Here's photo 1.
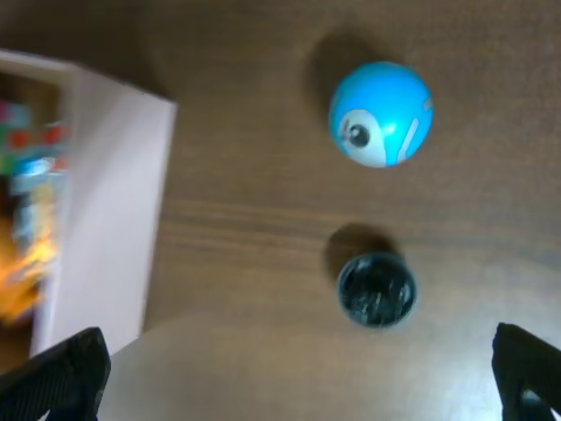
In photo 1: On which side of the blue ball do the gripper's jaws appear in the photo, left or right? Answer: left
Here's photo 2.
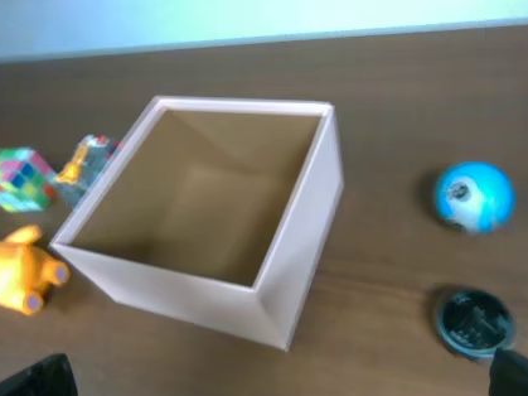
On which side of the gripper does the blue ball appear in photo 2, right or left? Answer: right
